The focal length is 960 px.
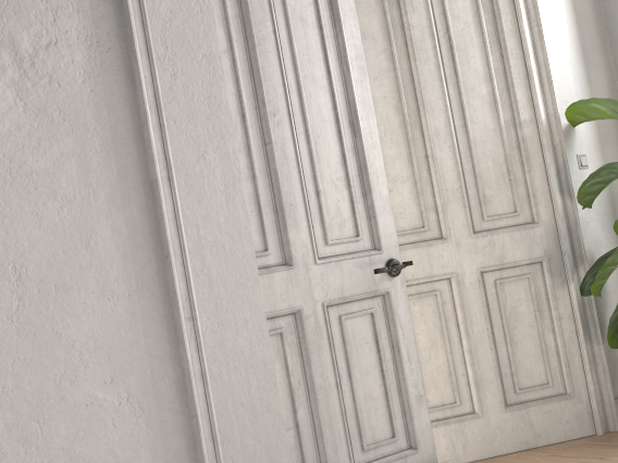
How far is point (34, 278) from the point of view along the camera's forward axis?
3147 mm

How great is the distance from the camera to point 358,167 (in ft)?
13.7

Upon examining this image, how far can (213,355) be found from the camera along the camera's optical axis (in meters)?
3.55

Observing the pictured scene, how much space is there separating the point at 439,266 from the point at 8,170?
231 cm

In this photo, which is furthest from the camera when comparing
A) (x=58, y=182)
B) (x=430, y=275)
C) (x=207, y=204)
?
(x=430, y=275)

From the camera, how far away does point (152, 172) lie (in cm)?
346

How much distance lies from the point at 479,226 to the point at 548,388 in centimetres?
86

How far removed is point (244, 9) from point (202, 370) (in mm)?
1467

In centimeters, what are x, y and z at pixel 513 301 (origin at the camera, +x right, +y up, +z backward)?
(99, -34, -485)

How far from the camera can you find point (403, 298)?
422 centimetres

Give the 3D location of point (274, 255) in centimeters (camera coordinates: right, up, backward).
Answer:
(-14, -10, -384)

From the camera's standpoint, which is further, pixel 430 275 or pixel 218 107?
pixel 430 275

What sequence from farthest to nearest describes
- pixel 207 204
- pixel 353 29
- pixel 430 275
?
1. pixel 430 275
2. pixel 353 29
3. pixel 207 204

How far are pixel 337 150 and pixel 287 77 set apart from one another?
1.25 ft

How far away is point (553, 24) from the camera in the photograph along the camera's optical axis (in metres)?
5.12

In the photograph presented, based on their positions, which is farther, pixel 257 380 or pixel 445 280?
pixel 445 280

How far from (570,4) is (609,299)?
156 centimetres

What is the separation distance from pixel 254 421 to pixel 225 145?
1.06m

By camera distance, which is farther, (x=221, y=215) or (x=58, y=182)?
(x=221, y=215)

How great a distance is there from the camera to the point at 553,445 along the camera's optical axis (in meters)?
4.81

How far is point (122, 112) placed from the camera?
3.44 metres

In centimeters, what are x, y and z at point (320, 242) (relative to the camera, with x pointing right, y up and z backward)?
(4, -5, -400)

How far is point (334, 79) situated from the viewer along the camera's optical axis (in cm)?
417
